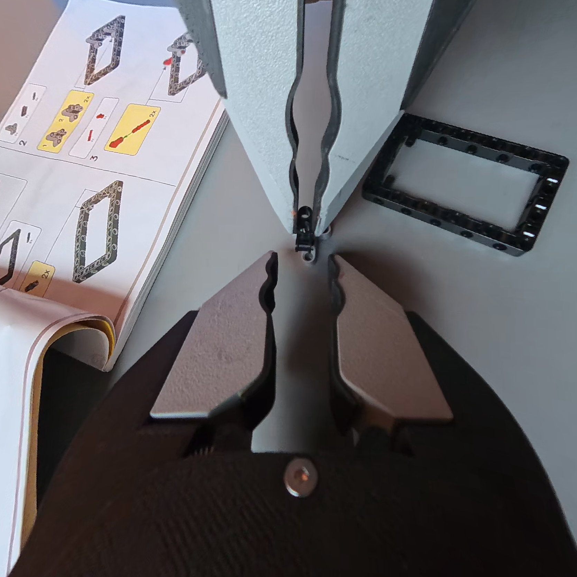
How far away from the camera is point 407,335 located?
83mm

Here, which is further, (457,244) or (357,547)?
(457,244)

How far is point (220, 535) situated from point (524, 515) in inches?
2.03

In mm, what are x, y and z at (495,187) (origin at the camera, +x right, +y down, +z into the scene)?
(112, -54, 142)

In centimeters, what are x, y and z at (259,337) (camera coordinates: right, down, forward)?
(-0.8, 1.5, 8.5)

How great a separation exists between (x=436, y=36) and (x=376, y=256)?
0.299 ft

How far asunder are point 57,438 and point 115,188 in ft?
0.511

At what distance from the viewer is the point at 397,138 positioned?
0.154 m

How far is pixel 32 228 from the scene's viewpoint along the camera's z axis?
0.204m

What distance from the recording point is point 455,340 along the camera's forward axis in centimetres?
13.1

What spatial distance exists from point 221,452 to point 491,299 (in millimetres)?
137

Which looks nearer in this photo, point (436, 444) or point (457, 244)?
point (436, 444)

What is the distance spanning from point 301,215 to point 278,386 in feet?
0.289

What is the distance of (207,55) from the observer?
86 millimetres

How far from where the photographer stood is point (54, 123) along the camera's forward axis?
0.227m

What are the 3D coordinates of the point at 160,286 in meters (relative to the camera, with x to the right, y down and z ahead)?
(-0.078, -0.002, 0.176)

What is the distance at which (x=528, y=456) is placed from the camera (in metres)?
0.054

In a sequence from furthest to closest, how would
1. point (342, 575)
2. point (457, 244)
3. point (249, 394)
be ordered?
point (457, 244)
point (249, 394)
point (342, 575)

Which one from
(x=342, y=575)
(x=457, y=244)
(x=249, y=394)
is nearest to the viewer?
(x=342, y=575)

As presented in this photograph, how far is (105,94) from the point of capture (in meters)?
0.223

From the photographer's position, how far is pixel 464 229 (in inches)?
5.29

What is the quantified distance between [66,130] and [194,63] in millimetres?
111
